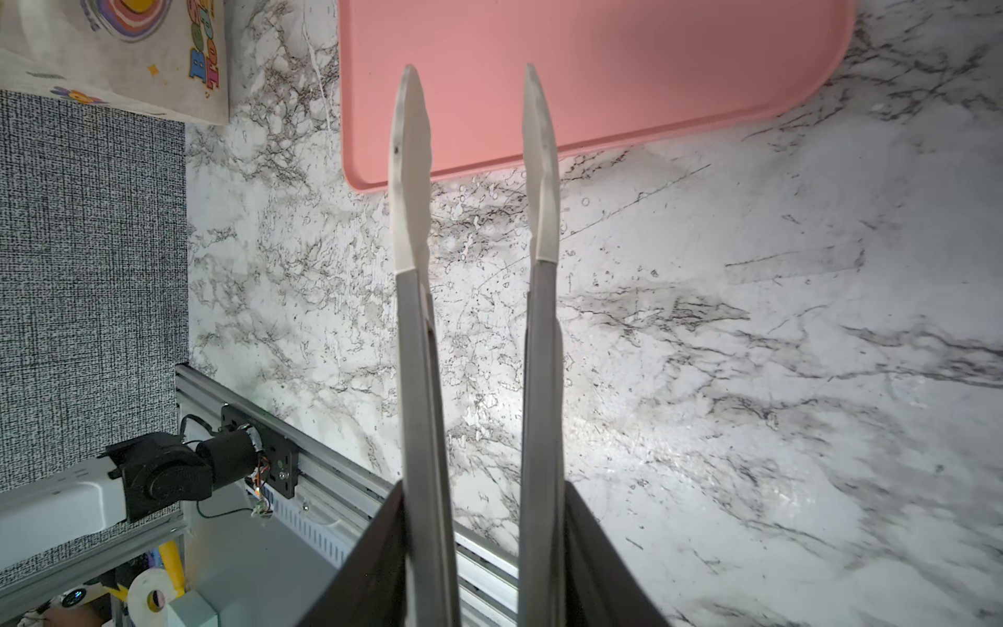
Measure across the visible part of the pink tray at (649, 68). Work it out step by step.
Actual size ≈ 37.8 cm
Edge pixels: (341, 95), (810, 95)
Size in the image = 810 - 341 = 469 px
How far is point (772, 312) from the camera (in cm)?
19.7
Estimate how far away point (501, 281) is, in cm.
28.8
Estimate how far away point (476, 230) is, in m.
0.30
